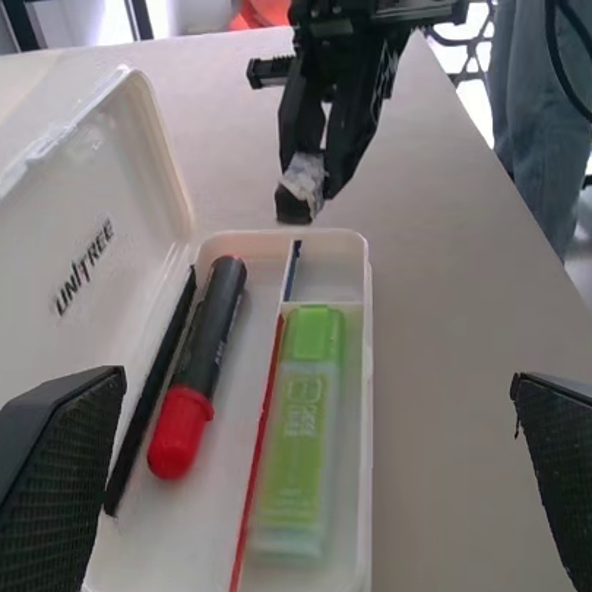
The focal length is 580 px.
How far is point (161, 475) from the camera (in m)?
0.202
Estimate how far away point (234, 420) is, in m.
0.220
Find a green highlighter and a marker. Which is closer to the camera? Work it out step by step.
Green highlighter: at (290, 525), depth ≈ 17.6 cm
Marker: at (186, 415), depth ≈ 21.4 cm
Compare the depths: 17.6 < 21.4
Closer to the camera: green highlighter
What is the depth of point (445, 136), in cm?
39.3
